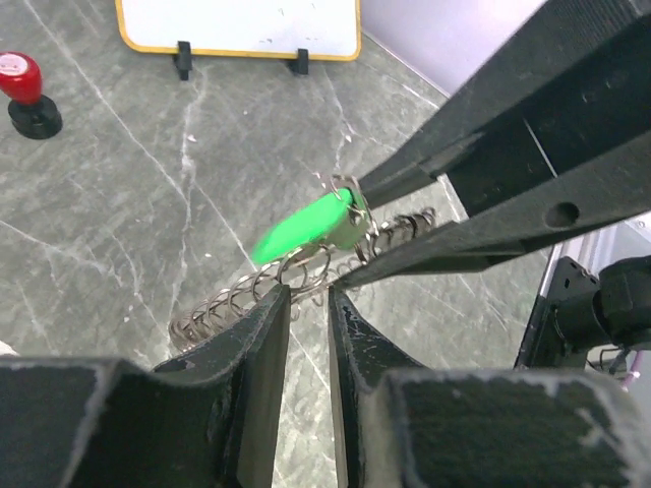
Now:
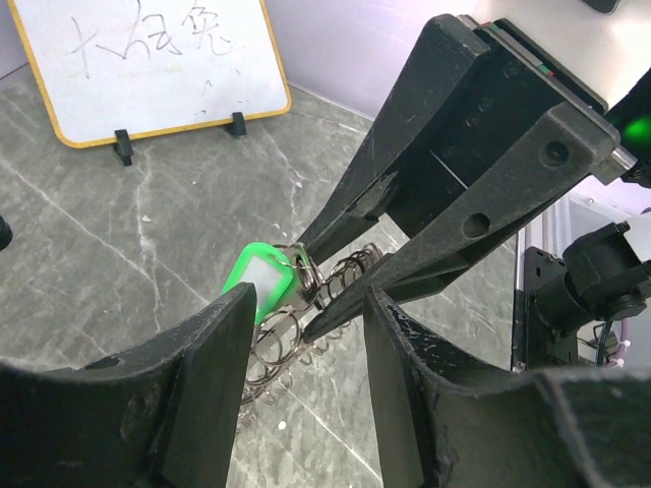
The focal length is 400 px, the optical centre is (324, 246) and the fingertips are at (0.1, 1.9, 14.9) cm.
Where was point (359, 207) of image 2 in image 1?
[430, 163]
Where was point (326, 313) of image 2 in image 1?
[368, 266]
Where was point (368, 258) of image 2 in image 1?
[423, 222]
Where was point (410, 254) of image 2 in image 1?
[478, 228]
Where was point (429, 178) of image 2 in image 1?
[511, 149]
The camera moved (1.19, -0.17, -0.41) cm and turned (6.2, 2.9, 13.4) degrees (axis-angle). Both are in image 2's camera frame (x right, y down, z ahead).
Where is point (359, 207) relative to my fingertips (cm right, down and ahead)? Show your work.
Same point in image 1: (430, 163)
Lens distortion: small
Corrected for the turn = (430, 163) rotated by (-6.2, -2.9, -13.4) degrees = (391, 188)
Shift in x = 391 - 359 = 32 px
Pixels from centre = 391 - 324 = 67 px
Depth = (focal length * move right - pixels from centre * move ahead) / shift = (400 * 1.19 - 67 * (-0.41)) / 32 = (476 - (-27.47)) / 32 = 503.47 / 32 = 15.7 cm
Right of the camera = (x - centre x) * depth / focal length = (359 - 324) * 15.7 / 400 = 1.4 cm
Down from the camera = (y - centre y) * depth / focal length = (207 - 246) * 15.7 / 400 = -1.5 cm
Offset = (right, down, depth) - fingertips = (1.4, -1.5, 15.7) - (0.1, 1.9, 14.9) = (1.3, -3.4, 0.8) cm
Between the fingers? no
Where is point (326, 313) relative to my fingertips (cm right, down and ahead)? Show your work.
Same point in image 1: (368, 266)
Lens distortion: small
Corrected for the turn = (368, 266) rotated by (-6.2, -2.9, -13.4) degrees = (357, 301)
Shift in x = 357 - 326 = 31 px
Pixels from centre = 357 - 324 = 33 px
Depth = (focal length * move right - pixels from centre * move ahead) / shift = (400 * 1.19 - 33 * (-0.41)) / 31 = (476 - (-13.53)) / 31 = 489.53 / 31 = 15.8 cm
Right of the camera = (x - centre x) * depth / focal length = (326 - 324) * 15.8 / 400 = 0.1 cm
Down from the camera = (y - centre y) * depth / focal length = (313 - 246) * 15.8 / 400 = 2.6 cm
Offset = (right, down, depth) - fingertips = (0.1, 2.6, 15.8) - (0.1, 1.9, 14.9) = (0.0, 0.7, 0.9) cm
Between the fingers? maybe
